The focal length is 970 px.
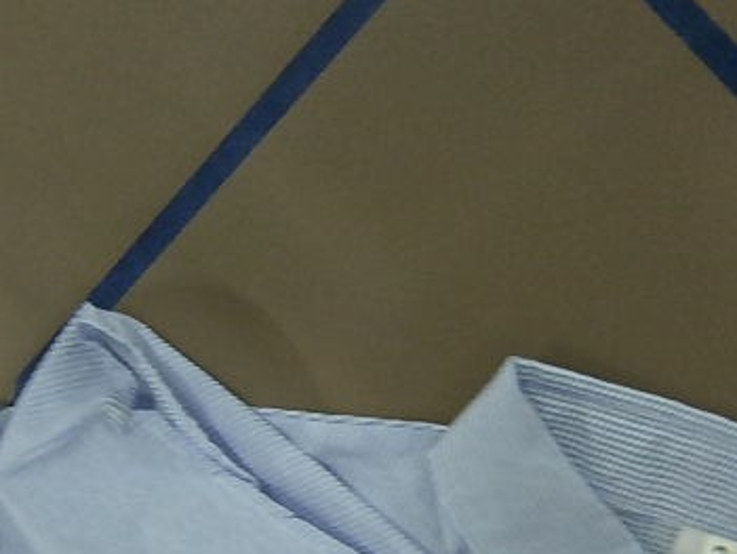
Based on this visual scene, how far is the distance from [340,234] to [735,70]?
0.129 metres

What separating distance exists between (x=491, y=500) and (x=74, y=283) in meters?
0.166

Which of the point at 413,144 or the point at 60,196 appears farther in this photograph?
the point at 60,196

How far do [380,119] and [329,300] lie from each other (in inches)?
2.43

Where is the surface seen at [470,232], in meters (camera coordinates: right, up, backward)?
(0.033, 0.014, -0.313)

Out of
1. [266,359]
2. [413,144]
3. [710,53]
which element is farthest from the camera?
[266,359]

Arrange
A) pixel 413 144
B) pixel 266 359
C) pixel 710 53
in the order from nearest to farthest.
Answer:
1. pixel 710 53
2. pixel 413 144
3. pixel 266 359

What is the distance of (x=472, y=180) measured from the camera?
31.1 centimetres

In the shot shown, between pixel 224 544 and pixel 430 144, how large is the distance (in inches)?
5.99

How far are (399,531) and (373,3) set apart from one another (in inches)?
6.70

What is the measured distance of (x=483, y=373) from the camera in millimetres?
318

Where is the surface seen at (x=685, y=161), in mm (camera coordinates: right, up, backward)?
(94, 34, -294)

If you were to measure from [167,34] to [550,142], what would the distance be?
0.129m

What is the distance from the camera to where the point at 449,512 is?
0.312 metres

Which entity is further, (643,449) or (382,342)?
(382,342)

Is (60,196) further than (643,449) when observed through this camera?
Yes

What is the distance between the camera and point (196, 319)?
13.33 inches

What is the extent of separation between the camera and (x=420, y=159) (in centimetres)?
31.4

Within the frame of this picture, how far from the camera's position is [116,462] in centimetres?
34.1

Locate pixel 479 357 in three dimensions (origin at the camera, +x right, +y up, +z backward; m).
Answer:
(0.036, -0.026, -0.318)

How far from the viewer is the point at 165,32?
0.325m

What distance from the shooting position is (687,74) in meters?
0.292

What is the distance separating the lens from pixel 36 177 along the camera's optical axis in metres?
0.347
